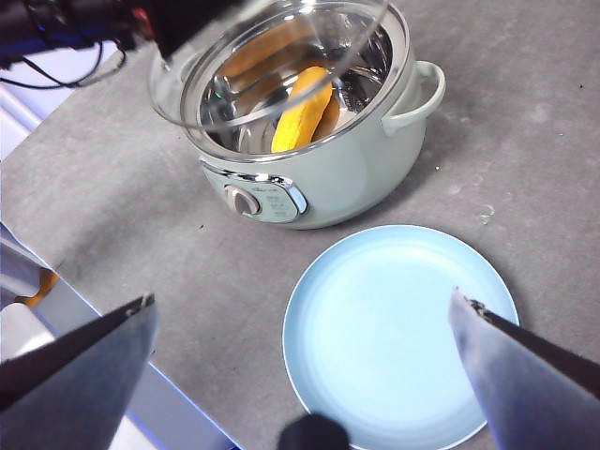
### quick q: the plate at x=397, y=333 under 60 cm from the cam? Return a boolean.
True

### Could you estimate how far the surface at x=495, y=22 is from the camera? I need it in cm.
54.3 cm

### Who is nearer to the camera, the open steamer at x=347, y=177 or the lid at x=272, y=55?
The open steamer

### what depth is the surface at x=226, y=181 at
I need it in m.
0.403 m

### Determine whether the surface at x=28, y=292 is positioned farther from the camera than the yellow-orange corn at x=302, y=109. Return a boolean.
True

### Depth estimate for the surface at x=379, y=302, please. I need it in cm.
39.9 cm

